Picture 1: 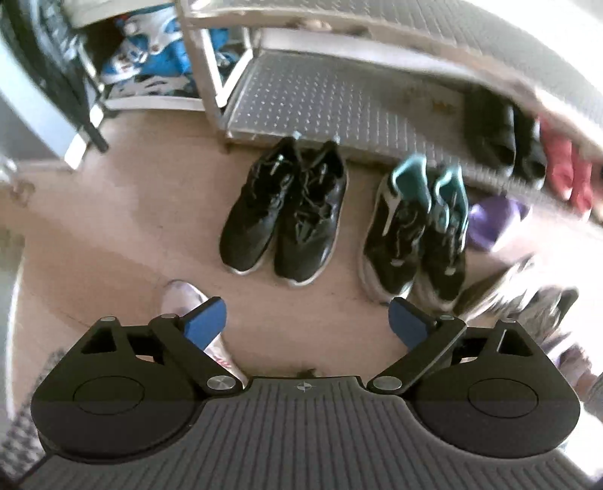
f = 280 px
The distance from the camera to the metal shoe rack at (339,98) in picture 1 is 54.7 centimeters.
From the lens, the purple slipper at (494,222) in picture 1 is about 47.0 centimeters away.
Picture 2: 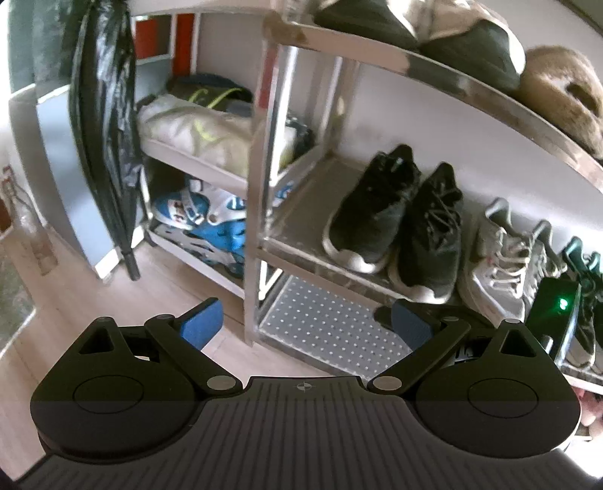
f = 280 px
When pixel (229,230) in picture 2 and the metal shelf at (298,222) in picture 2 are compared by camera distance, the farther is pixel (229,230) in picture 2.
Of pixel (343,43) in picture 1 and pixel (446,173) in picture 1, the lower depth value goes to pixel (446,173) in picture 1.
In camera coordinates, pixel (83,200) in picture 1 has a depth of 51.2 centimeters.
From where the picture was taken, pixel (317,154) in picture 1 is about 46.3 centimeters away.
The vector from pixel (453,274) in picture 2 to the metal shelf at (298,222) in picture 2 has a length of 22.9 centimeters.
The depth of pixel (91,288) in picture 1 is 45.0 centimeters.
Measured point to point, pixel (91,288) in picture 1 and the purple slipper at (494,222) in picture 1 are 83.2 centimeters apart.
